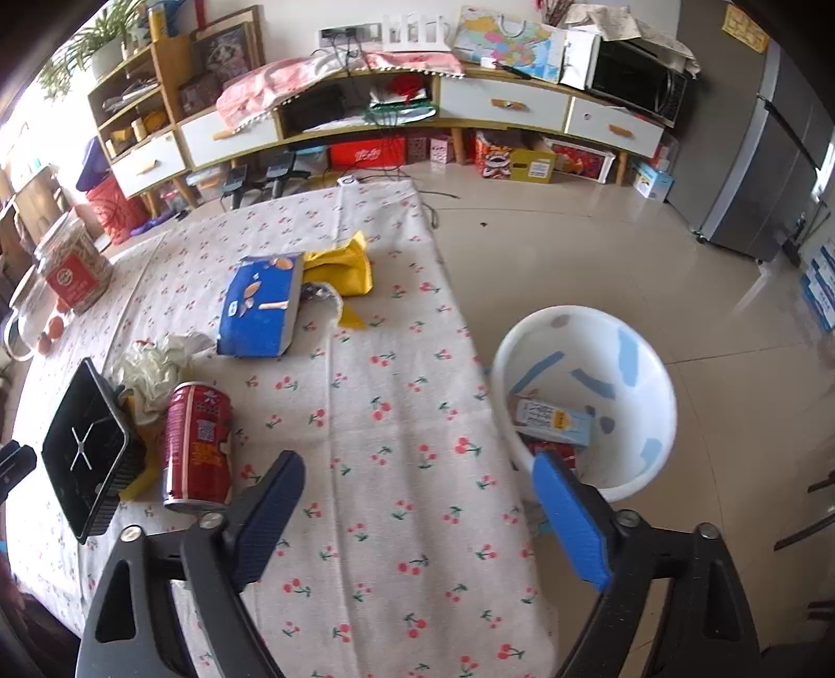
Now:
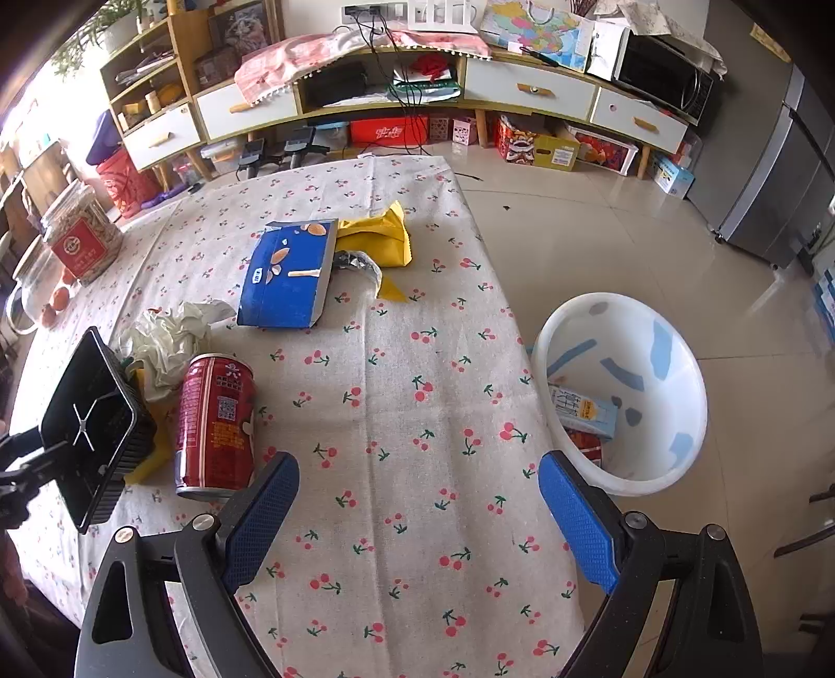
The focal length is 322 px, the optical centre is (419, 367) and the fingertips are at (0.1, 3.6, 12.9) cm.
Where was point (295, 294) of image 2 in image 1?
[266, 325]
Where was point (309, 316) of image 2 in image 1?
[278, 345]
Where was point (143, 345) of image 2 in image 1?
[133, 374]
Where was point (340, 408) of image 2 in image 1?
[306, 429]
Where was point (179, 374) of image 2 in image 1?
[165, 400]
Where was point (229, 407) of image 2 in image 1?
[208, 429]
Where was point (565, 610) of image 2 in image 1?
[527, 616]
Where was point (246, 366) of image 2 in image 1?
[223, 393]
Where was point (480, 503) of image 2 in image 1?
[436, 513]
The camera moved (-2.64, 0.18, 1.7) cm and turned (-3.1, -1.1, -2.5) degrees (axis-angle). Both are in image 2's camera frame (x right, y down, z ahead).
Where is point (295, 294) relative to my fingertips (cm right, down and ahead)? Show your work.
In image 1: (266, 325)
Lens distortion: too large to triangulate
Estimated depth ~ 22.4 cm
Right of the camera ~ -9.3 cm
Down from the camera ~ -5.4 cm
Offset = (right, down, depth) - fingertips = (-9.3, -5.4, 22.4) - (0.1, 3.6, 12.9) = (-9.4, -9.0, 9.5) cm
Between the fingers? no
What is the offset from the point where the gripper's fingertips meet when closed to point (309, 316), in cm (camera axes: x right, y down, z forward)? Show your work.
In image 1: (278, 345)
Lens distortion: too large to triangulate
Estimated depth ~ 22.1 cm
Right of the camera ~ -8.0 cm
Down from the camera ~ -3.7 cm
Offset = (right, down, depth) - fingertips = (-8.0, -3.7, 22.1) - (0.1, 3.6, 12.9) = (-8.1, -7.3, 9.2) cm
Between the fingers? no
